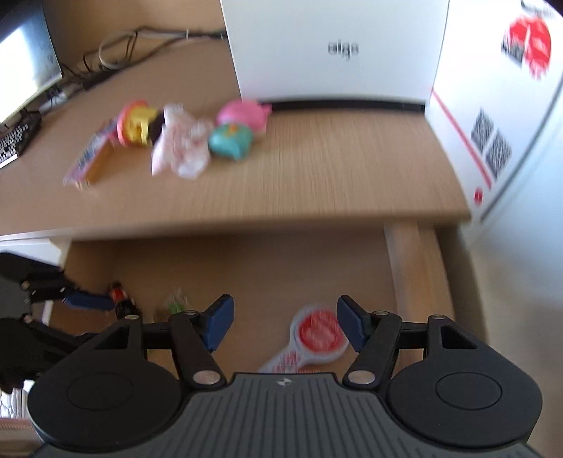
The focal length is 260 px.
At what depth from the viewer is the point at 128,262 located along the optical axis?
336mm

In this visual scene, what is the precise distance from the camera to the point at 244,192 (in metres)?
0.21

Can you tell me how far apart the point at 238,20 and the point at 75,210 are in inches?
10.16

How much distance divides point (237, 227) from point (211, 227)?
0.02 meters

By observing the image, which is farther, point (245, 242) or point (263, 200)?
point (245, 242)

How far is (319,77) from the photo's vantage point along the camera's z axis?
8.67 inches

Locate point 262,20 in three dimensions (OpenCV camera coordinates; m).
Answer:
(-0.016, -0.183, 0.167)

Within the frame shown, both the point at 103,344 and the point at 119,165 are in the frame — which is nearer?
the point at 103,344

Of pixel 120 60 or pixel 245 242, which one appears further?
pixel 120 60

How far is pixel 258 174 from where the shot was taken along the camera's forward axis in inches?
8.55

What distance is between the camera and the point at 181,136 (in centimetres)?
21.0

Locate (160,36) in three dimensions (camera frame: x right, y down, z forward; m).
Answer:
(-0.304, -0.500, 0.463)

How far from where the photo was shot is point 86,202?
0.23 metres

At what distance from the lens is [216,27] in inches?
18.67

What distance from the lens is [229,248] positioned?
334mm

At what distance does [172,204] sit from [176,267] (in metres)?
0.14

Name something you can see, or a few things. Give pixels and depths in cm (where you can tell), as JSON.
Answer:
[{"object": "long pink packet", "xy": [87, 158]}, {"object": "white box", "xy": [334, 49], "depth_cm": 19.4}, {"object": "pink-gold packet", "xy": [140, 123]}, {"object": "teal toy", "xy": [230, 141], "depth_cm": 20.8}, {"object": "pink toy", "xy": [242, 112], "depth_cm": 22.1}, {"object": "red round paddle-shaped packet", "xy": [317, 333]}]

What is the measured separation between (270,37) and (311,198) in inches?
5.92
